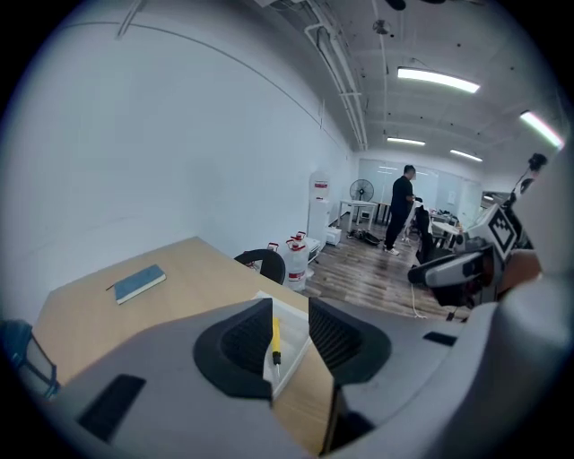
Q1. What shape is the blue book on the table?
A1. Rectangular

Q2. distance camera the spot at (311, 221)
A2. around 2.25 metres

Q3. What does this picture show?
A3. A wide-angle view from a gripper over a wooden-topped table with a few items on it, in a large white-walled room where someone in dark clothes stands in the background.

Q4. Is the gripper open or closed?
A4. The gripper is open.

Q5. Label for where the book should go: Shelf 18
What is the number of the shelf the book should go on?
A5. Shelf 18

